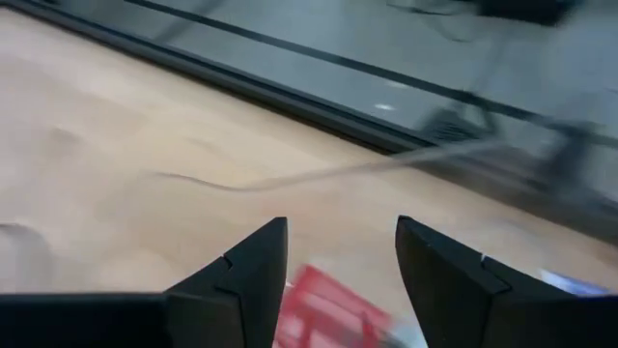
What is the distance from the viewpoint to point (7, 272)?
0.712ft

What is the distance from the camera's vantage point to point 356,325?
0.160 meters

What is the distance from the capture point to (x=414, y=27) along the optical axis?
1552mm

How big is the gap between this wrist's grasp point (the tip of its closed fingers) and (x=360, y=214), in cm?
12.1

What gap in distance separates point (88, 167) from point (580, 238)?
1.253 feet

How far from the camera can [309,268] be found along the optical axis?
0.580ft

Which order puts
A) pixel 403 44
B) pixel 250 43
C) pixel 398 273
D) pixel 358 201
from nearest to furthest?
pixel 398 273
pixel 358 201
pixel 403 44
pixel 250 43

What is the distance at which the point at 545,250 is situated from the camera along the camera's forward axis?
0.205 meters

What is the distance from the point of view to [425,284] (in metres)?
0.083

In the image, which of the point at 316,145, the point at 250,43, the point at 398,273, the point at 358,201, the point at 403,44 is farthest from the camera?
the point at 250,43

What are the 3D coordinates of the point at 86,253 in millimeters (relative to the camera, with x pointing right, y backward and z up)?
(-161, -222, -56)

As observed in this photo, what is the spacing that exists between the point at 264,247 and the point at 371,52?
1.534m

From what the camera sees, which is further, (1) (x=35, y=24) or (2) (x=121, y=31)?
(1) (x=35, y=24)

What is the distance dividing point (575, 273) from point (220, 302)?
9.33 inches

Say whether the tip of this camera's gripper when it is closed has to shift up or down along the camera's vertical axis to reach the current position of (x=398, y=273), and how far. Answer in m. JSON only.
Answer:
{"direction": "down", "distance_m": 0.044}

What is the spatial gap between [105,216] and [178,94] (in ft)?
0.453

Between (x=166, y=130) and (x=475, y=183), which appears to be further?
(x=166, y=130)

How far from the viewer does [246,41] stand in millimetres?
1639

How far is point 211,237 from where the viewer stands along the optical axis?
0.734ft

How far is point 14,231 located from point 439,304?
30.3 cm

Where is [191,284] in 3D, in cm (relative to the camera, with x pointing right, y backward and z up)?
(-2.3, -6.0, -2.1)

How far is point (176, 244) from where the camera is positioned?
0.729 feet

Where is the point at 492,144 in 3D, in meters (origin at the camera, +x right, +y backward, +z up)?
(0.141, -0.240, 0.024)

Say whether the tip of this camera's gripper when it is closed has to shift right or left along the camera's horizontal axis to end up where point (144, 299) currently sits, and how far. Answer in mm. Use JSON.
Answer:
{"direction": "left", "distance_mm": 29}

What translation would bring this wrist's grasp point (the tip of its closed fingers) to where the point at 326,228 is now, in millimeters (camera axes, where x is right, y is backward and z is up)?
(1, -113, -19)

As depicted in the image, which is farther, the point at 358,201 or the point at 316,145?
the point at 316,145

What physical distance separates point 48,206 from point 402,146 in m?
0.288
